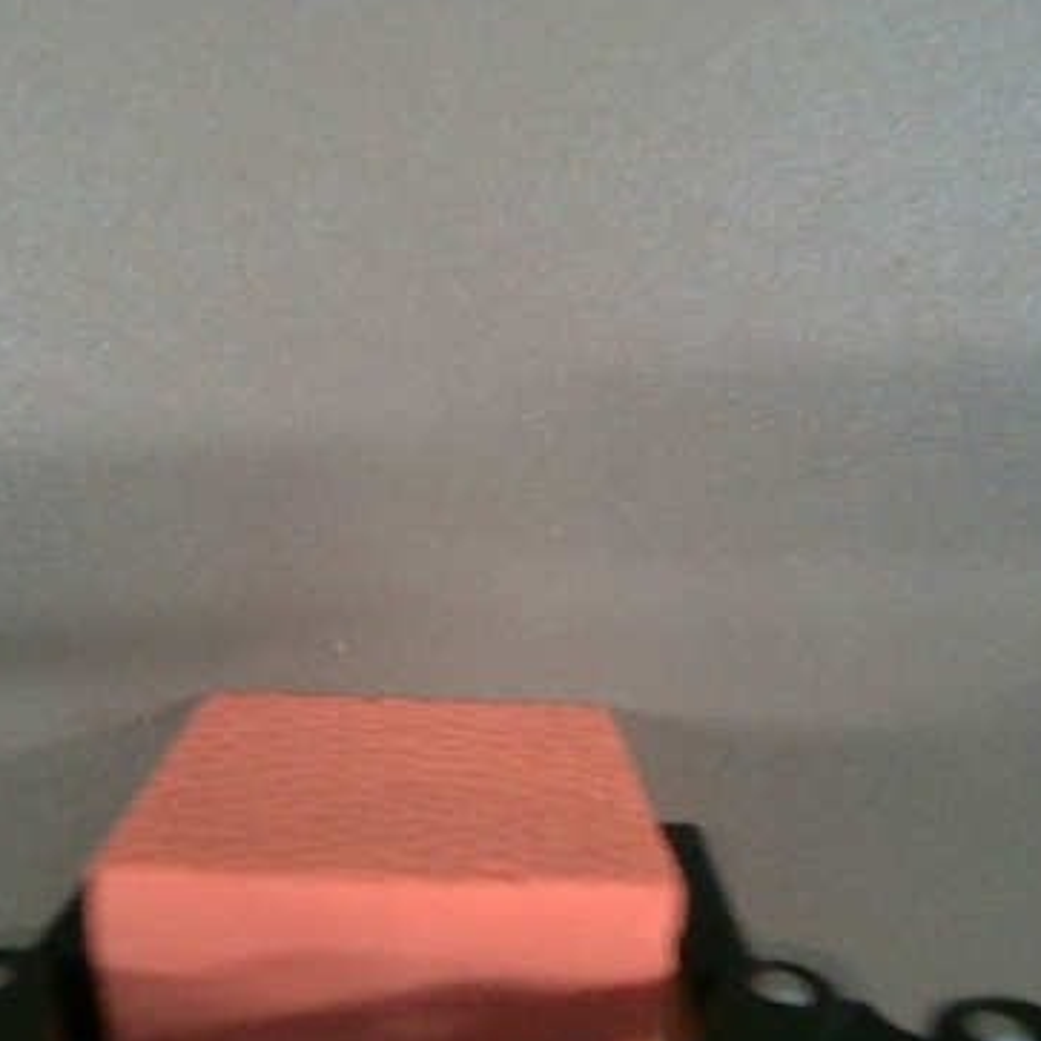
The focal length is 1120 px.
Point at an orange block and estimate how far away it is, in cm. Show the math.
Pixel: (382, 921)
Opposite edges: (90, 930), (678, 930)
Apparent size = 678 - 90 = 588 px
True size ≈ 5.8 cm
Distance = focal length × true size / apparent size = 1120 × 5.8 / 588 = 11.0 cm
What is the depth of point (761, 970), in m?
0.117
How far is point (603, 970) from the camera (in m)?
0.108
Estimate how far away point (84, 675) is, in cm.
16.4
